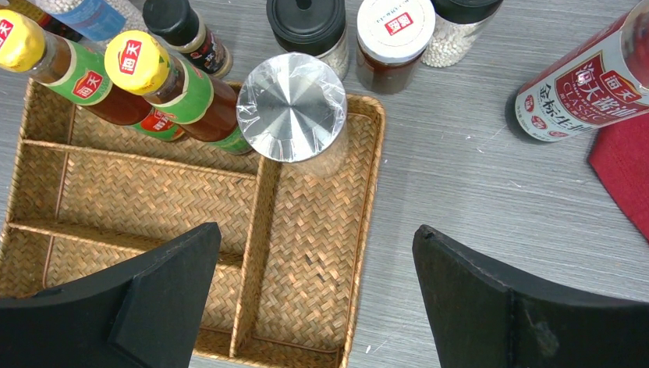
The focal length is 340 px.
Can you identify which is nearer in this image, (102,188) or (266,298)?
(266,298)

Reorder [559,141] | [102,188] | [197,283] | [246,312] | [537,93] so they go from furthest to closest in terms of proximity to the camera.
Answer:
[102,188]
[559,141]
[246,312]
[537,93]
[197,283]

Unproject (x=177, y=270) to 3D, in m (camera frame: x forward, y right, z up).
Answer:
(0.106, -0.047, -0.028)

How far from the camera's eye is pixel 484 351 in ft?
0.279

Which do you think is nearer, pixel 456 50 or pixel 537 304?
pixel 537 304

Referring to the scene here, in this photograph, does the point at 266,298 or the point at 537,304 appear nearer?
the point at 537,304

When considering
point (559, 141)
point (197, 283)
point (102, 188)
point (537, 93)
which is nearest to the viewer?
point (197, 283)

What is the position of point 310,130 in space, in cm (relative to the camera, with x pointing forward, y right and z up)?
(20.5, -0.9, 3.3)

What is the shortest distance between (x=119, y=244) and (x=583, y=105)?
40.8 cm

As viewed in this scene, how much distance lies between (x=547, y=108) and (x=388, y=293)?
0.220m

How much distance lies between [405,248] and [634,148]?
0.763 feet

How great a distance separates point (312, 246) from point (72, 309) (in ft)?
0.979

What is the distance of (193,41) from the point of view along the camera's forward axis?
0.300 metres

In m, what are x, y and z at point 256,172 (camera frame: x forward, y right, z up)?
(0.364, -0.074, 0.013)

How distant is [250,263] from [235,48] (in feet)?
0.780

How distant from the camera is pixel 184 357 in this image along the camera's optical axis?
0.369 ft

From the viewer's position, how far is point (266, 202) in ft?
1.102

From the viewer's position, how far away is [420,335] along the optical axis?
0.342m

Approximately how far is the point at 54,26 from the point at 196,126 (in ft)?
0.852

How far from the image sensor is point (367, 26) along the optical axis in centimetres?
26.8

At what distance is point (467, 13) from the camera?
10.27 inches

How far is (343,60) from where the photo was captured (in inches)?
12.66

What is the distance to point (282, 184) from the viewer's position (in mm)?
363
